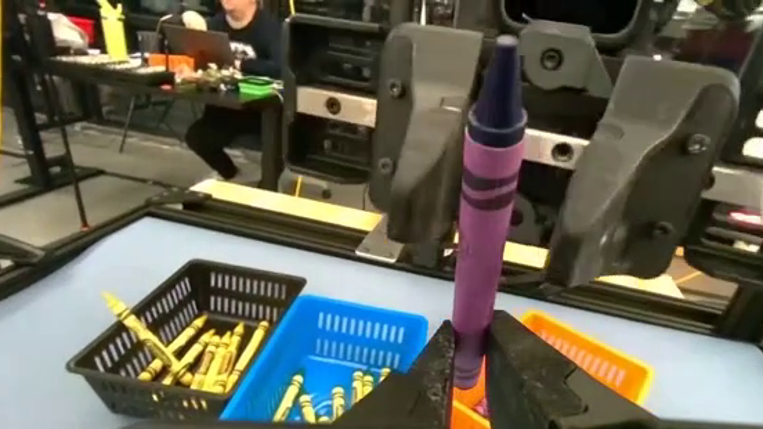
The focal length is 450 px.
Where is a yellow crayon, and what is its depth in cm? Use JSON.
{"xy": [195, 325], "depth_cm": 39.7}
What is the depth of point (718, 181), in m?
0.13
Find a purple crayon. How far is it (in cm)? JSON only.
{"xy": [496, 116], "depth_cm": 6.4}
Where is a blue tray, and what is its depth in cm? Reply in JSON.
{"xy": [337, 338], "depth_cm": 38.8}
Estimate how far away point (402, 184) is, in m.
0.08
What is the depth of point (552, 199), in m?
0.15
